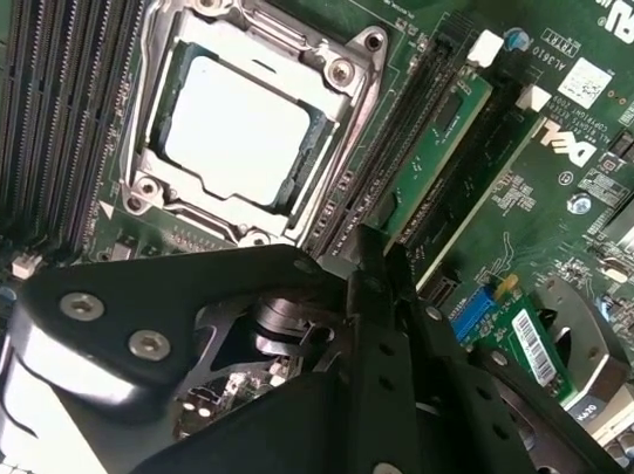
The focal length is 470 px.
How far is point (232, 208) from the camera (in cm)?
17.6
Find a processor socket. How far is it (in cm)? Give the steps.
Position in the image: (256, 114)
Endpoints: (147, 101), (353, 146)
Span in pixels = sqrt((353 - 147)^2 + (146 - 101)^2) = 211 px
Physical span: about 7.3 cm
Depth = focal length * physical span / span in pixels = 470 * 7.3 / 211 = 16.3 cm
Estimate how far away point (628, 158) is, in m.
0.16
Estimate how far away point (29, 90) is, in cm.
16.4
